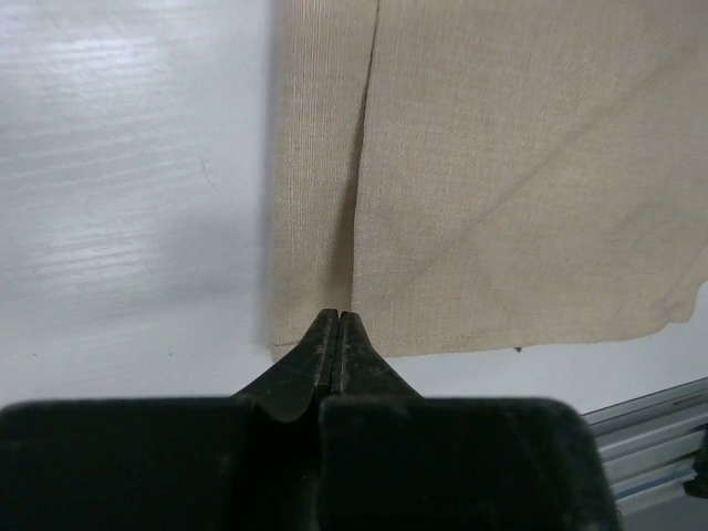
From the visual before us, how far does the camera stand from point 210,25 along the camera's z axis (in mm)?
139

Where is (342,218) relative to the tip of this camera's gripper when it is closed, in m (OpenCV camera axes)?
(0.000, -0.038, 0.027)

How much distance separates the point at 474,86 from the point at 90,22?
0.431 feet

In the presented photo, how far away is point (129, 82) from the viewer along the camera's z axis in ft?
0.457

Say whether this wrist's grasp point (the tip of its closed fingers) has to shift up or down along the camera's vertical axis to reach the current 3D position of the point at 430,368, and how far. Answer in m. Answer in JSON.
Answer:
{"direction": "down", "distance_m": 0.035}

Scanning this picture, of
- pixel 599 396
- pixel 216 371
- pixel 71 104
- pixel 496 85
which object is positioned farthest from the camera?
pixel 599 396

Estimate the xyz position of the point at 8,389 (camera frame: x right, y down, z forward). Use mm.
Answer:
(-139, 47, 170)

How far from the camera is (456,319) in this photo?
0.694 feet

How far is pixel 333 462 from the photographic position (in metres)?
0.031

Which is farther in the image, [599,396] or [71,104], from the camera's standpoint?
[599,396]

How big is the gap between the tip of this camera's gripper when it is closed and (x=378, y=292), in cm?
4.4

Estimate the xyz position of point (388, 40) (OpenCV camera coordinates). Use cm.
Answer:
(1.1, -8.1, 15.1)

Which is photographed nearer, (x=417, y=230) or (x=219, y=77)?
(x=219, y=77)

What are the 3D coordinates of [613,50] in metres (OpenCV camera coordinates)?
(0.105, -0.091, 0.175)

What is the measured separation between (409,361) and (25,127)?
0.598 ft

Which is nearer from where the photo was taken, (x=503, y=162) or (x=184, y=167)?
(x=184, y=167)

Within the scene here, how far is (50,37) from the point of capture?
0.129m

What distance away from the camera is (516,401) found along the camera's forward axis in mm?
34

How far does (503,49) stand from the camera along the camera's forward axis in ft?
0.534

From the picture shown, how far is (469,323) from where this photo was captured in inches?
8.50

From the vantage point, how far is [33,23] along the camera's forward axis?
0.127m

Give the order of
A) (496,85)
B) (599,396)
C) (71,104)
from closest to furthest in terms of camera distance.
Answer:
(71,104) → (496,85) → (599,396)

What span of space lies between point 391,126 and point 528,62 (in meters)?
0.060

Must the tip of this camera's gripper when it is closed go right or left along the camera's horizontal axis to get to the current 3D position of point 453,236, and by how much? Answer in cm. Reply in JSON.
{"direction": "right", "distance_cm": 4.8}

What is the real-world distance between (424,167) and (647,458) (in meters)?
0.309

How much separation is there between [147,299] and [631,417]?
0.316 metres

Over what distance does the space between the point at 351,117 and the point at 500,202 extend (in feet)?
0.254
